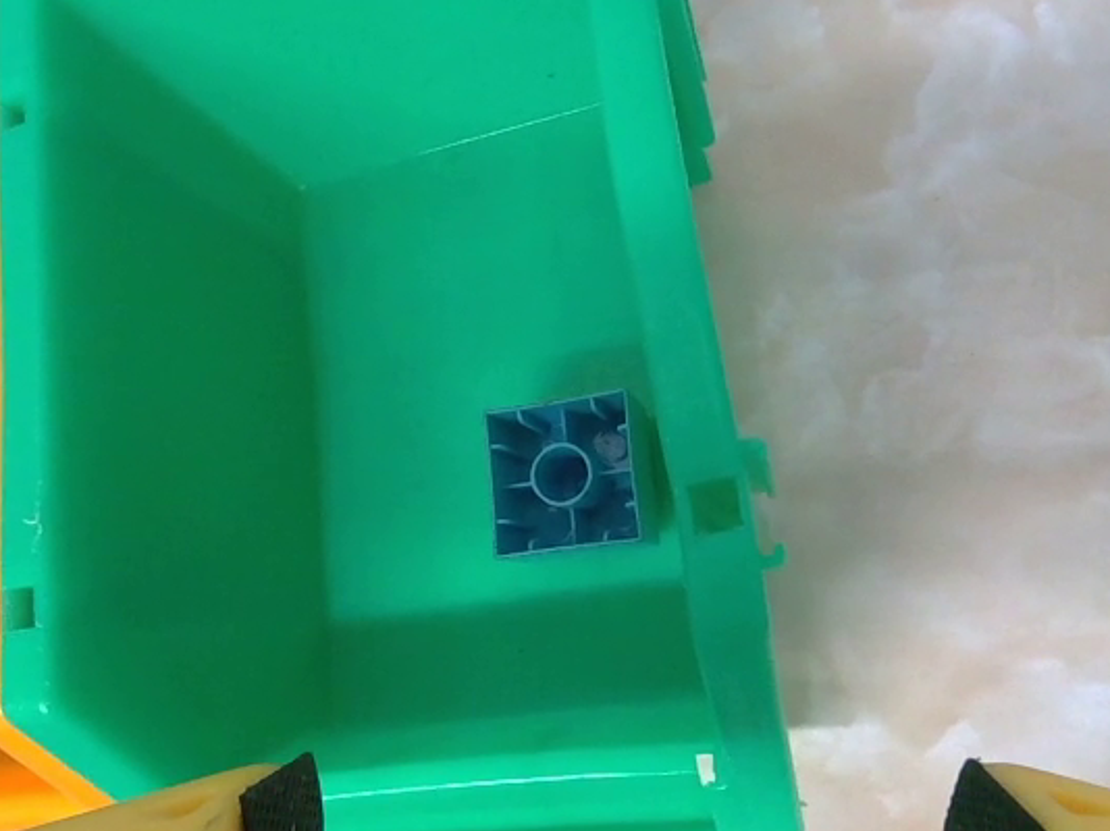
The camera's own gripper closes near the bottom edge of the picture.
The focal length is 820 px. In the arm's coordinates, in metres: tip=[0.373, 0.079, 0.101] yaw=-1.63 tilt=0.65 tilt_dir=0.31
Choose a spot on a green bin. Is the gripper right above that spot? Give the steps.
Green bin: pixel (169, 406)
Where the gripper would land: (703, 745)
Gap right in the picture ≈ -0.101 m
Gap up in the picture ≈ 0.062 m
Picture right, in the arm's axes = (cos(yaw), sin(yaw)) = (cos(-1.63), sin(-1.63)) = (-0.059, -0.998)
Picture up, in the arm's axes = (-sin(yaw), cos(yaw)) = (0.998, -0.059)
Move = gap right · picture right + gap up · picture up = -0.101 · (-0.059, -0.998) + 0.062 · (0.998, -0.059) = (0.068, 0.097) m
Target = tip + move = (0.373, 0.079) + (0.068, 0.097) = (0.441, 0.176) m
Distance to move = √(0.068² + 0.097²) = 0.118 m
Lined up (within 0.02 m)? 0.118 ≥ 0.02, so no
